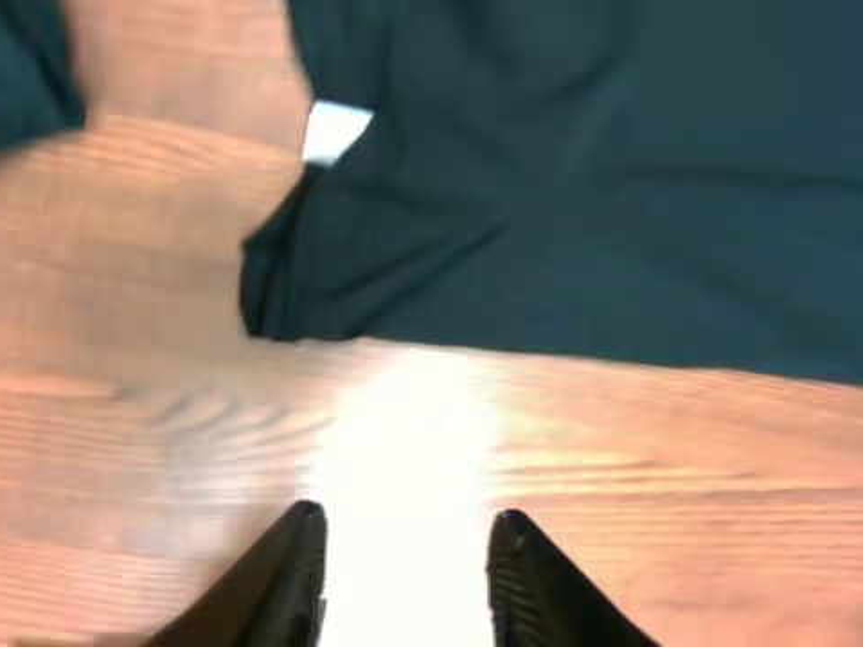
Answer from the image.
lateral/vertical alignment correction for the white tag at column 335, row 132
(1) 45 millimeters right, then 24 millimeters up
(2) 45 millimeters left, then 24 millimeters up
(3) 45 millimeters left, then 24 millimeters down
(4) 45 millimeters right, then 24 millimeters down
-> (2) 45 millimeters left, then 24 millimeters up
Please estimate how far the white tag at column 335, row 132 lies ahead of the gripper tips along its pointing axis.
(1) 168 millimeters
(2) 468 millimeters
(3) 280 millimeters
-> (3) 280 millimeters
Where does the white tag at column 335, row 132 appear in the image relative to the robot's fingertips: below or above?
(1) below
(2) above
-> (2) above
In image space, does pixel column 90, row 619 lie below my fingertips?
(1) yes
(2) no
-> (1) yes
